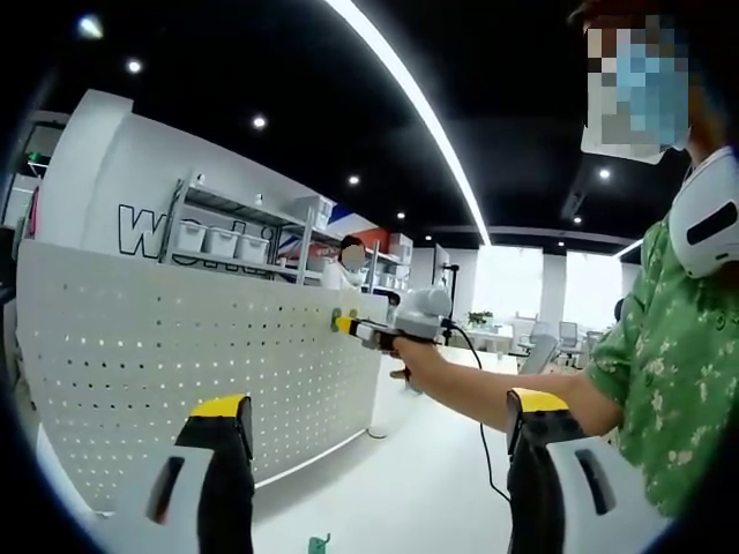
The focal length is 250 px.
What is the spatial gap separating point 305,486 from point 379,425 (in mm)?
328

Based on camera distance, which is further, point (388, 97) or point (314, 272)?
point (314, 272)

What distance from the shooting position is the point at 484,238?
4.779m

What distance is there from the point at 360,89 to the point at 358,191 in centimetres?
230.2

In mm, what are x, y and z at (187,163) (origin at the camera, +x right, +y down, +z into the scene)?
(-2001, -1275, 1787)

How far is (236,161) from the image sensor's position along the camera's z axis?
7.644 feet

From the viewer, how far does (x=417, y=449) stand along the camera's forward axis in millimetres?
496

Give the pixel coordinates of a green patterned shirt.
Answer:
(670, 391)

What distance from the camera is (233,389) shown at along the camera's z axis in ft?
0.884

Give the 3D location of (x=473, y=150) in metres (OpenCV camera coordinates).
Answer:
(1.188, -1.592, 2.455)

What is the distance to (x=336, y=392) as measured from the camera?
46.2 cm

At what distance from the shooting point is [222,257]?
6.153 feet

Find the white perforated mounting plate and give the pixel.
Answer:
(174, 346)

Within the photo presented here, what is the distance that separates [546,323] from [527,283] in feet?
3.608

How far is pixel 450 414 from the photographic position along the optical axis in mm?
701

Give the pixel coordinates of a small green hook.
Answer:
(318, 543)

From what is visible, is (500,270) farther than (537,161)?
Yes

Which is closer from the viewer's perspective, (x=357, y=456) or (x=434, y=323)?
(x=434, y=323)

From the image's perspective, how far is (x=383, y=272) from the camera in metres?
4.813

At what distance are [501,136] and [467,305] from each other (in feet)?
13.044
